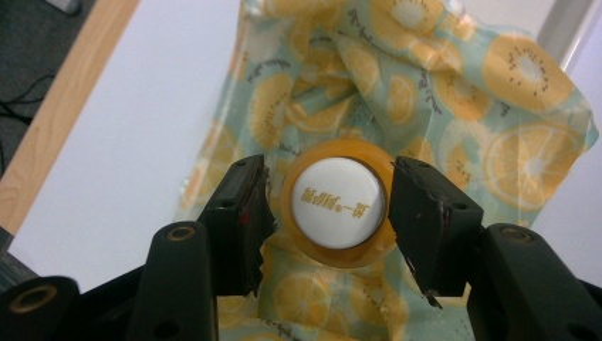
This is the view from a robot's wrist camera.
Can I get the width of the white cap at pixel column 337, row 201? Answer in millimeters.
about 29 millimeters
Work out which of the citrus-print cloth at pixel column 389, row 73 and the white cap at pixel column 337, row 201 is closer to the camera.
the white cap
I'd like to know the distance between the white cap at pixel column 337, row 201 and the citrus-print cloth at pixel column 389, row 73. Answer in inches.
about 5.0 inches
